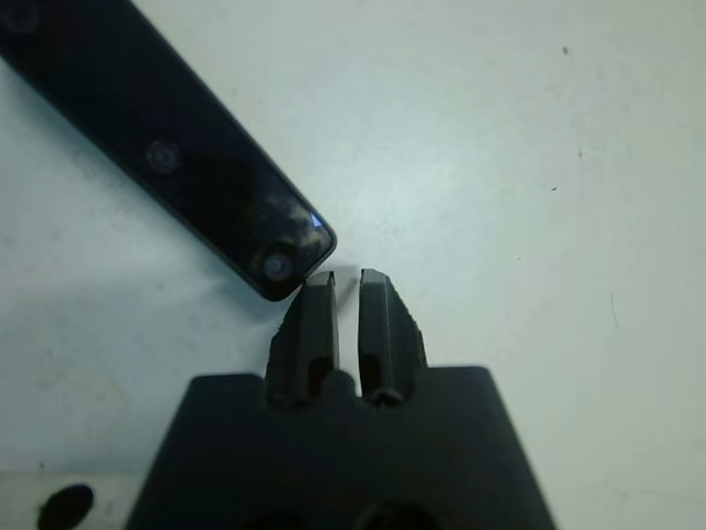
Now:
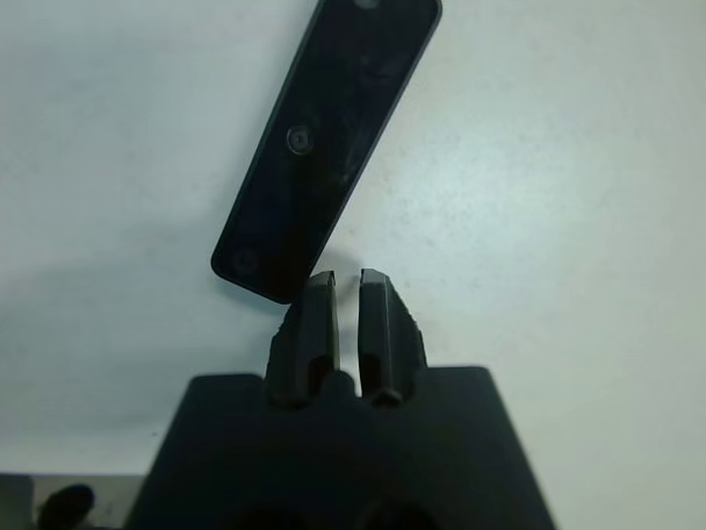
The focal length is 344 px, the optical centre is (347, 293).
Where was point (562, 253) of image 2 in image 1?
[342, 213]
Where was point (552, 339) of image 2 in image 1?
hidden
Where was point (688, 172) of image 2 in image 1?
[446, 101]
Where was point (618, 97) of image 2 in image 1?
[338, 28]
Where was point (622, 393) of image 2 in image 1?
[466, 347]
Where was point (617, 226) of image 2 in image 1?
[390, 172]
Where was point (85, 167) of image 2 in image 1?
out of view
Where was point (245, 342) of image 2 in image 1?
out of view
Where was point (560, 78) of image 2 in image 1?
[262, 14]
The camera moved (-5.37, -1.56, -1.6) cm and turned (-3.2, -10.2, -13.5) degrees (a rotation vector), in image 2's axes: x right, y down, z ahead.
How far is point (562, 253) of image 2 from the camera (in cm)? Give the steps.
Same point in image 1: (342, 213)
Lens distortion: small
With the camera's turn undone = (342, 213) rotated by (3.2, 10.2, 13.5) degrees = (426, 199)
Shift in x = 426 − 562 = -136 px
Pixels from centre = 426 − 347 = 79 px
Depth = (focal length × move right − pixels from centre × move ahead) ÷ shift = (344 × (-5.37) − 79 × (-1.6)) ÷ (-136) = (-1847.28 − (-126.4)) ÷ (-136) = -1720.88 ÷ (-136) = 12.7 cm
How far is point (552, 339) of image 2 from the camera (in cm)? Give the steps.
Same point in image 1: hidden, so can't triangulate
Estimated depth ≈ 13.9 cm
